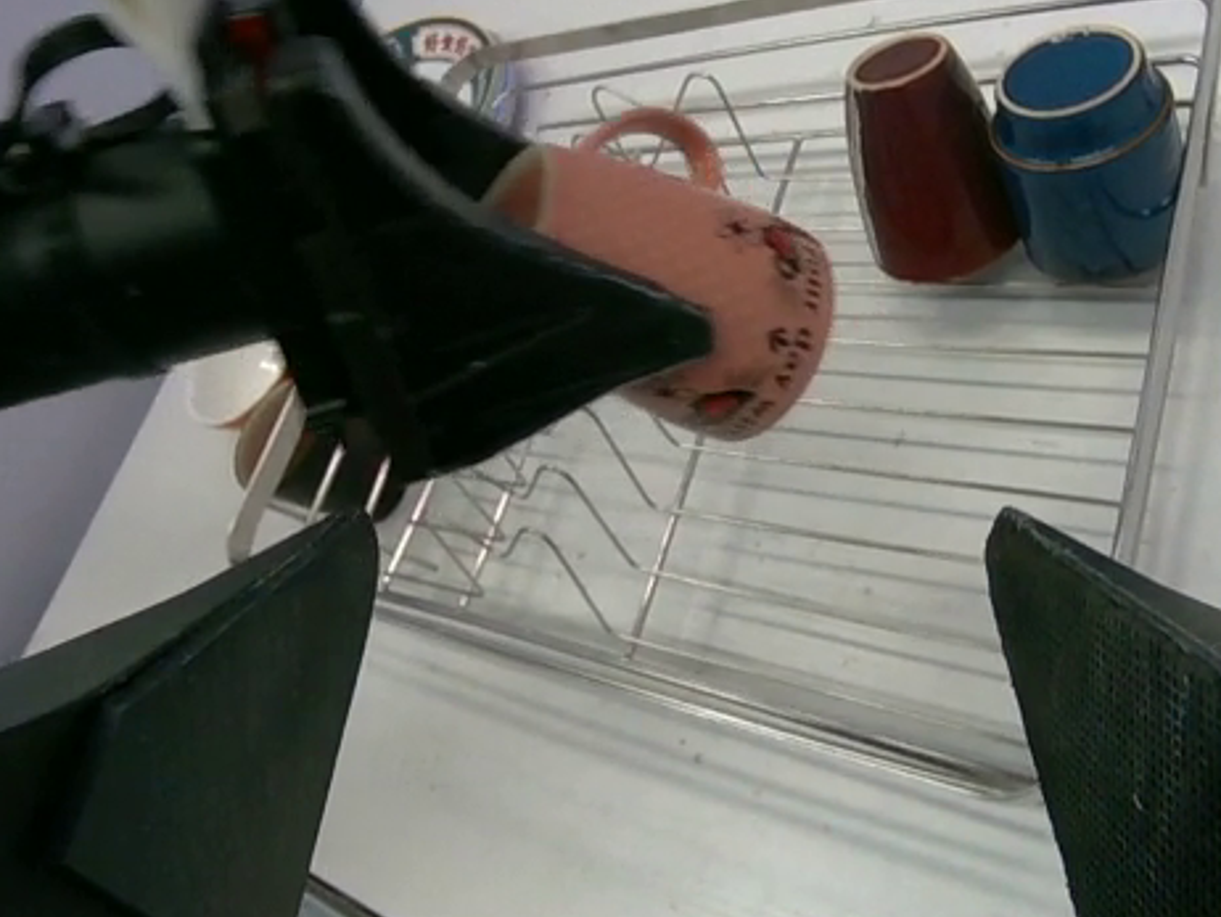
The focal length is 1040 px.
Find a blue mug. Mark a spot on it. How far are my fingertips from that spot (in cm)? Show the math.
Where the fingertips would meet: pixel (674, 495), depth ≈ 14.9 cm
Blue mug: pixel (1090, 144), depth ≈ 35.4 cm
Ahead = object depth - fingertip depth = 35.4 - 14.9 = 20.5 cm
Right of the fingertips ≈ 14.0 cm
Down from the fingertips ≈ -9.5 cm
Straight-line distance = √(ahead² + right² + down²) = √(20.5² + 14.0² + (-9.5)²) = 26.6 cm
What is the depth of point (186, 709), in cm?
9.2
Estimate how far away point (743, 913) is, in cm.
39.8
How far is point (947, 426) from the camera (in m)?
0.447
